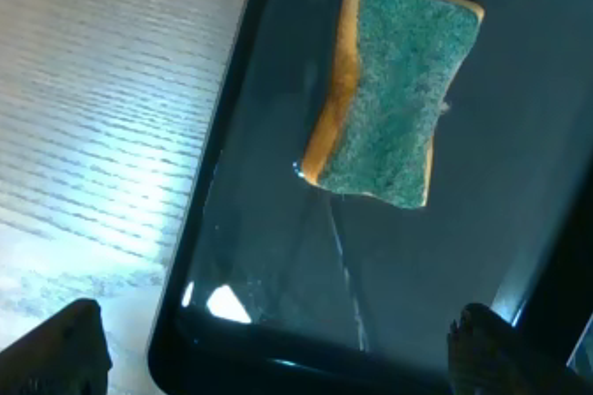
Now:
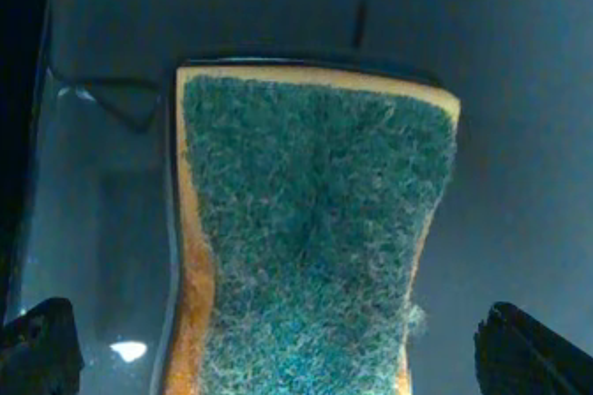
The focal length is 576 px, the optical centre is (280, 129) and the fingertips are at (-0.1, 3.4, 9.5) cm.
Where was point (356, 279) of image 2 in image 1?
[421, 85]
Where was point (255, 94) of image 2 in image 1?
out of view
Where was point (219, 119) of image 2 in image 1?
[376, 3]
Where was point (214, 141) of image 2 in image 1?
[371, 13]
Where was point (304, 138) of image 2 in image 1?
[410, 17]
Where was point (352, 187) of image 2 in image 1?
[427, 43]
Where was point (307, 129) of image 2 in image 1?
[412, 13]
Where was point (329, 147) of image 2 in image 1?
[420, 23]
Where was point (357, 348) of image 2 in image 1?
[417, 116]
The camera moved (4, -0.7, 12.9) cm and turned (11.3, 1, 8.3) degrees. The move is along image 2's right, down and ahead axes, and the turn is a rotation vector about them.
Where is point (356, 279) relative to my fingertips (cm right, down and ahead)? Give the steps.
Same point in image 1: (421, 85)
Lens distortion: small
Corrected for the turn = (421, 85) rotated by (-11.3, -1, -8.3) degrees = (411, 179)
Disparity in y = 179 - 279 = -100 px
Pixels from centre = 179 - 129 = 50 px
Depth = (focal length * move down - pixels from centre * move ahead) / disparity = (576 * (-0.7) - 50 * 12.9) / (-100) = (-403.2 - 645) / (-100) = -1048.2 / (-100) = 10.5 cm
Right of the camera = (x - centre x) * depth / focal length = (356 - 280) * 10.5 / 576 = 1.4 cm
Down from the camera = (y - centre y) * depth / focal length = (279 - 129) * 10.5 / 576 = 2.7 cm
From the fingertips = (right, down, depth) - fingertips = (1.4, 2.7, 10.5) - (-0.1, 3.4, 9.5) = (1.5, -0.7, 1.0) cm
Would closing now pinch that exact spot? maybe
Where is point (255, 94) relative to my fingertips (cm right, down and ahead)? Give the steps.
Same point in image 1: out of view, so can't triangulate
Depth: about 10.4 cm
Right of the camera = (x - centre x) * depth / focal length = (255 - 280) * 10.4 / 576 = -0.5 cm
Down from the camera = (y - centre y) * depth / focal length = (94 - 129) * 10.4 / 576 = -0.6 cm
From the fingertips = (right, down, depth) - fingertips = (-0.5, -0.6, 10.4) - (-0.1, 3.4, 9.5) = (-0.4, -4.0, 0.9) cm
Would closing now pinch that exact spot? no
